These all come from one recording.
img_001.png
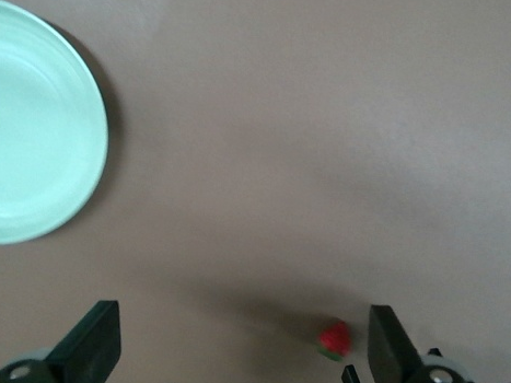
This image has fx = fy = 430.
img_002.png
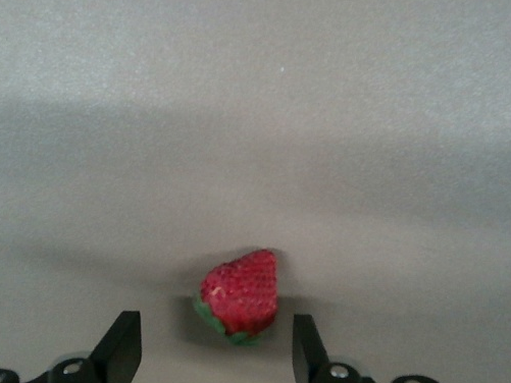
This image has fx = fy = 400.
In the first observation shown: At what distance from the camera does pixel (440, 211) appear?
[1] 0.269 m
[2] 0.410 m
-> 2
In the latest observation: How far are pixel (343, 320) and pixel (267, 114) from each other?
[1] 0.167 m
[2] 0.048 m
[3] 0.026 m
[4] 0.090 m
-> 4
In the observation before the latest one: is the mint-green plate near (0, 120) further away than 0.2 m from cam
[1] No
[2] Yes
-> 2
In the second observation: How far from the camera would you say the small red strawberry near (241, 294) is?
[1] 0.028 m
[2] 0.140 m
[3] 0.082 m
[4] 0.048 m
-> 2
